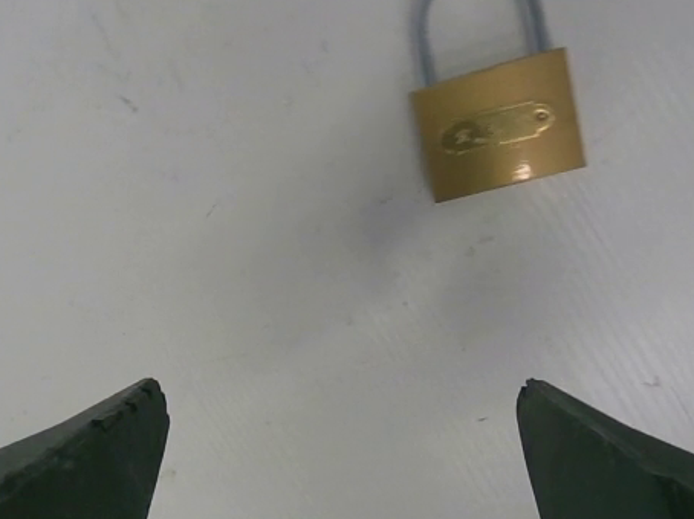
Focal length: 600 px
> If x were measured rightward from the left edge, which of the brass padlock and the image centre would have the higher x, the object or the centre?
the object
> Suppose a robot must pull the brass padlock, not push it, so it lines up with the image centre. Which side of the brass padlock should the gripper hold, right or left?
left
